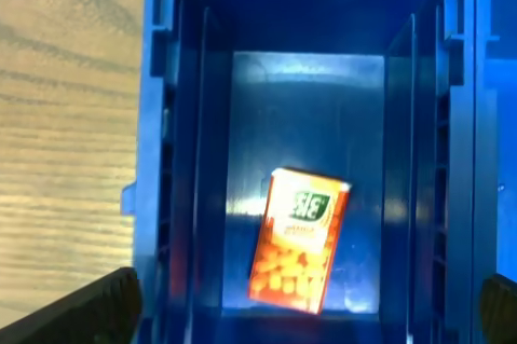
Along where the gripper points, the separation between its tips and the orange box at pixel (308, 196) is 3 inches.
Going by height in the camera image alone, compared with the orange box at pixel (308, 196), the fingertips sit lower.
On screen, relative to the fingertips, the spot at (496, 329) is lower.
